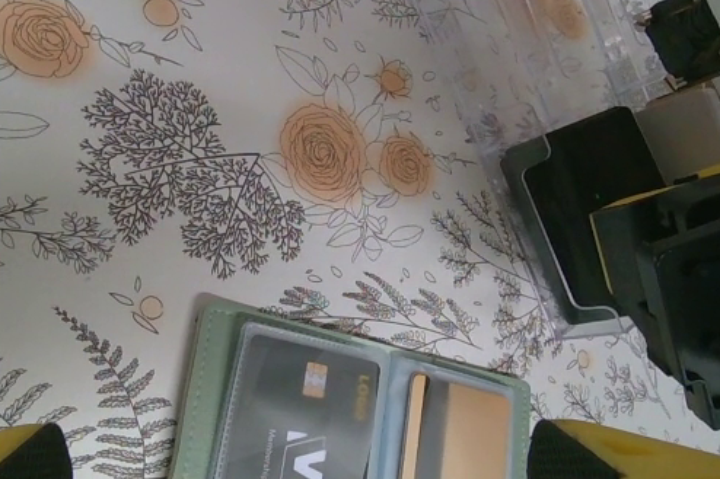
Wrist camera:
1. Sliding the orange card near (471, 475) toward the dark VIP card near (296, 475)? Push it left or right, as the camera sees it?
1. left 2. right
1
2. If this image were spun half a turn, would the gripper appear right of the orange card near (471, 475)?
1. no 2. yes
2
